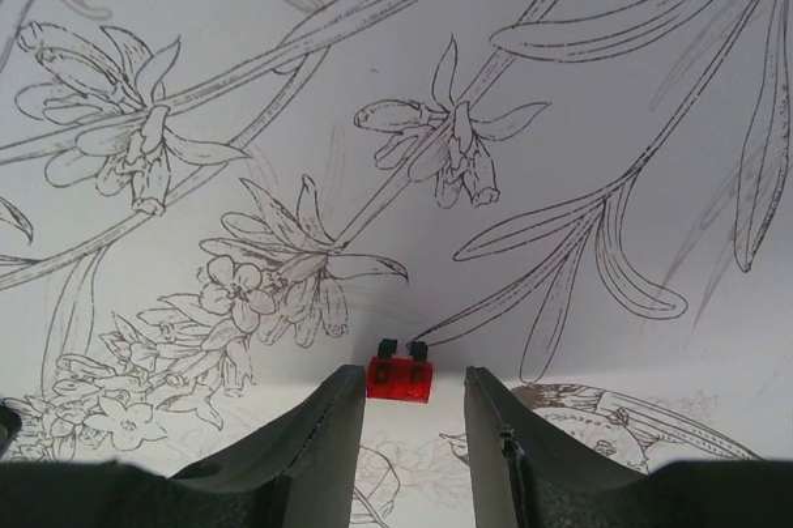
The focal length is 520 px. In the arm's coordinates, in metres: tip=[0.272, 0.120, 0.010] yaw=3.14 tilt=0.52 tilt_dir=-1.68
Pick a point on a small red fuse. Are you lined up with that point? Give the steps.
Small red fuse: pixel (393, 378)
Where the gripper would land: (402, 375)
Error right in the image ≈ -0.003 m
Error up in the image ≈ -0.001 m
Image right, in the arm's axes = (cos(yaw), sin(yaw)) = (cos(3.14), sin(3.14)) = (-1.000, 0.002)
Image up, in the arm's axes = (-sin(yaw), cos(yaw)) = (-0.002, -1.000)
Move = error right × image right + error up × image up = -0.003 × (-1.000, 0.002) + (-0.001) × (-0.002, -1.000) = (0.003, 0.001) m
Goal = tip + move = (0.272, 0.120) + (0.003, 0.001) = (0.275, 0.121) m
Length of the move = √(0.003² + 0.001²) = 0.003 m
Lined up (within 0.02 m)? 0.003 < 0.02, so yes
